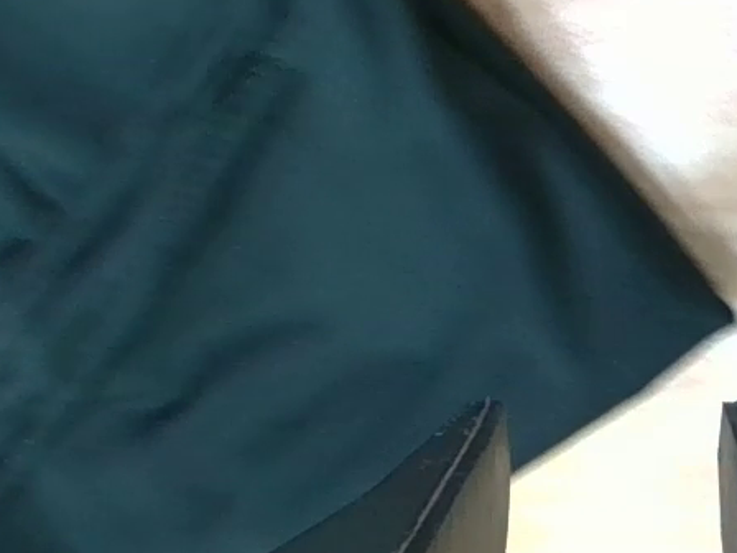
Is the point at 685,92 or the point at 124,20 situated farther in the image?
the point at 124,20

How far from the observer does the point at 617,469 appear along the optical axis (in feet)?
0.637

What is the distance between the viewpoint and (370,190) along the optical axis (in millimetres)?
197

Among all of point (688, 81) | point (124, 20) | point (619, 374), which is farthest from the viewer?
point (124, 20)

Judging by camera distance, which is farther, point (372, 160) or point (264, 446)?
point (264, 446)

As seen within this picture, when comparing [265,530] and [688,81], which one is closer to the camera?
[688,81]

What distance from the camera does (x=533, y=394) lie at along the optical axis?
196 mm

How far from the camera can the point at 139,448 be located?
0.899ft

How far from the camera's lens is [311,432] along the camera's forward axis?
0.773 ft

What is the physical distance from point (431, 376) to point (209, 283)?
5.4 centimetres

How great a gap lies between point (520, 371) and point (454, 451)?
0.076 meters

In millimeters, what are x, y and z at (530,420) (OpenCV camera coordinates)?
(31, 27, 199)

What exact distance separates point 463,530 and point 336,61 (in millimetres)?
104

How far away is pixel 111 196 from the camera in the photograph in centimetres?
23.7

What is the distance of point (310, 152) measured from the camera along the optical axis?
0.659 ft

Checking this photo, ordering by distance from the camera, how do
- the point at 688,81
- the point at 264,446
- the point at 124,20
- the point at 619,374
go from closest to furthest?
the point at 688,81 < the point at 619,374 < the point at 124,20 < the point at 264,446

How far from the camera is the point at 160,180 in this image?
22.8cm

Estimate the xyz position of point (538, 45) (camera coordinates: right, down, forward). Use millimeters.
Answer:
(27, -36, 166)

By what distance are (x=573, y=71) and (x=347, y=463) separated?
4.17 inches

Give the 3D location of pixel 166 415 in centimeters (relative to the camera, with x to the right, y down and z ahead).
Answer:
(-4.5, 3.3, 26.2)

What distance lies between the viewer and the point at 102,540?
29.6 centimetres

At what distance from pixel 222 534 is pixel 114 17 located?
0.403ft
